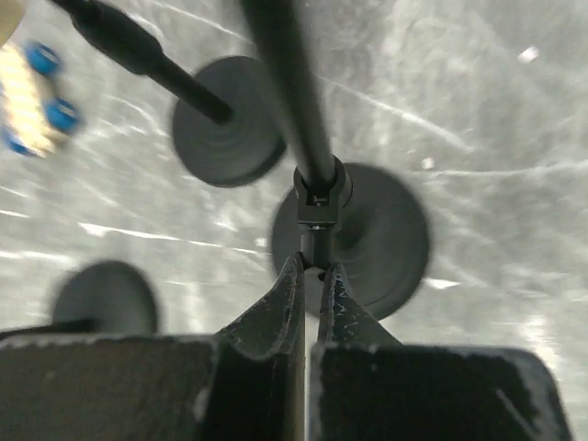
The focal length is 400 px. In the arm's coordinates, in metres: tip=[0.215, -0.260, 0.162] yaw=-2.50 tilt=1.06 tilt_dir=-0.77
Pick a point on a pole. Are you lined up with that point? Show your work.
Pole: at (274, 25)
Where the gripper would land if lowered vertically: (382, 277)
Offset right in the image: about 0.021 m (measured in the arm's xy plane; from this camera angle, the point appears left of the landing spot)
Offset up in the image: about 0.035 m
Image right, in the arm's axes = (cos(yaw), sin(yaw)) = (cos(-2.50), sin(-2.50)) = (-0.801, -0.598)
Image up, in the arm's axes = (-sin(yaw), cos(yaw)) = (0.598, -0.801)
Move = offset right * image right + offset up * image up = 0.021 * (-0.801, -0.598) + 0.035 * (0.598, -0.801) = (0.004, -0.041) m
Target = tip + move = (0.215, -0.260) + (0.004, -0.041) = (0.219, -0.301) m
Distance to move = sqrt(0.004^2 + (-0.041)^2) = 0.041 m
Lined up (within 0.02 m)? 0.041 >= 0.02, so no
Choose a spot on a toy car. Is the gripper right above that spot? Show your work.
Toy car: at (41, 117)
Where the gripper would land if lowered vertically: (382, 277)
Offset right in the image: about -0.304 m
Offset up in the image: about 0.141 m
Image right, in the arm's axes = (cos(yaw), sin(yaw)) = (cos(-2.50), sin(-2.50)) = (-0.801, -0.598)
Image up, in the arm's axes = (-sin(yaw), cos(yaw)) = (0.598, -0.801)
Move = offset right * image right + offset up * image up = -0.304 * (-0.801, -0.598) + 0.141 * (0.598, -0.801) = (0.328, 0.069) m
Target = tip + move = (0.215, -0.260) + (0.328, 0.069) = (0.543, -0.191) m
Distance to move = sqrt(0.328^2 + 0.069^2) = 0.335 m
Lined up (within 0.02 m)? 0.335 >= 0.02, so no
